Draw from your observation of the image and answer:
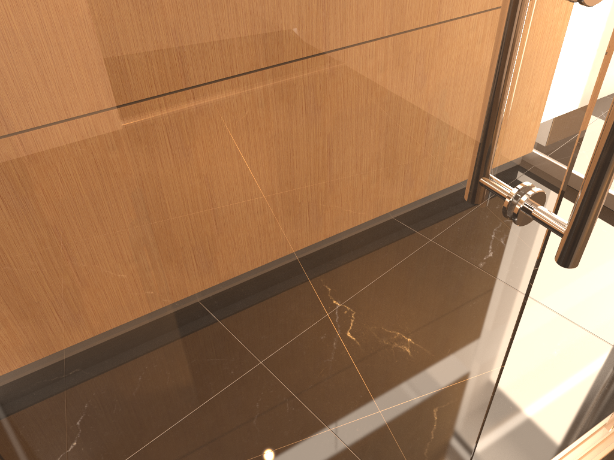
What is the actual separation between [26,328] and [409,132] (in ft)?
1.03

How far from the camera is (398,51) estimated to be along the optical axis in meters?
0.38

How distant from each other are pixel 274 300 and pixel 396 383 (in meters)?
0.29

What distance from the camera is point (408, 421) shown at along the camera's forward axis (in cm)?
77

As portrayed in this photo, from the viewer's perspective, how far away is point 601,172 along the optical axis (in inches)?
19.6

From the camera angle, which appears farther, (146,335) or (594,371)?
(594,371)

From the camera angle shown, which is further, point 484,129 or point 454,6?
point 484,129

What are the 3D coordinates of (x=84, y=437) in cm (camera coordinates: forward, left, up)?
(43, 18, -17)

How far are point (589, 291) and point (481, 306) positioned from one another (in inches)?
70.0

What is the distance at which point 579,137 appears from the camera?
584 mm

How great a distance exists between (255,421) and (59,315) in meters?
0.27

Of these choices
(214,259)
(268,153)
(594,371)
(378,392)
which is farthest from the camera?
(594,371)

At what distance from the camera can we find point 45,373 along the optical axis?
14.6 inches

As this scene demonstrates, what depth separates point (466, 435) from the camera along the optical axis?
94 cm

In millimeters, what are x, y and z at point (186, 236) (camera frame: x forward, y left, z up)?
(371, 84, -4)

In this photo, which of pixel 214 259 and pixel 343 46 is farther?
pixel 214 259

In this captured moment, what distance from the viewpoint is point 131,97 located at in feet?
0.97

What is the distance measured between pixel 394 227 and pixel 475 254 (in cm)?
16

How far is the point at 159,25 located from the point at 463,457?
3.21 feet

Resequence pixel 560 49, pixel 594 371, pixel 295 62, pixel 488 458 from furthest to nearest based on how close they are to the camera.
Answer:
pixel 594 371 → pixel 488 458 → pixel 560 49 → pixel 295 62

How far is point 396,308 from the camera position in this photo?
0.58m

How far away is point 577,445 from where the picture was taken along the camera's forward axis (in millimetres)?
1670

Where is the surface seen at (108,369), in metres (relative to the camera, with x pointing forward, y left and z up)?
(0.40, 0.15, -0.10)
